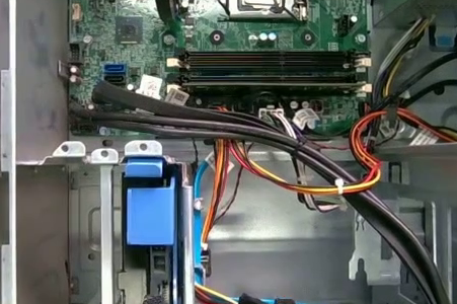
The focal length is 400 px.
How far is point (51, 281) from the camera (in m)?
0.280
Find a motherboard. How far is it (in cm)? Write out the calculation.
Pixel: (204, 6)
Opposite edges: (70, 19), (367, 19)
Size in pixels = 367 - 70 = 297 px
Real size ≈ 24.4 cm
Depth = focal length × real size / size in pixels = 400 × 24.4 / 297 = 32.9 cm
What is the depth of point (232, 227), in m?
0.341
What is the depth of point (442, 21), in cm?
32.5
